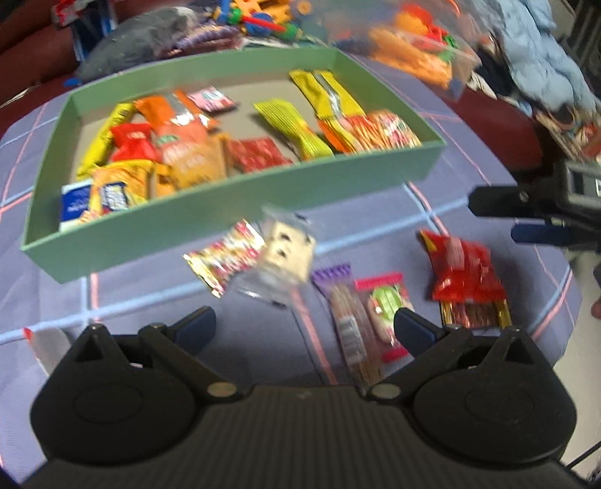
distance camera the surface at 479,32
The depth is 0.606 metres.

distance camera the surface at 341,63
The depth is 0.352 metres.

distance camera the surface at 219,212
The depth is 0.194 metres.

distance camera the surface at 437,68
The depth is 0.551 metres.

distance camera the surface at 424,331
The depth is 0.105 metres.

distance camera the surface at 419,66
The depth is 0.559 metres.

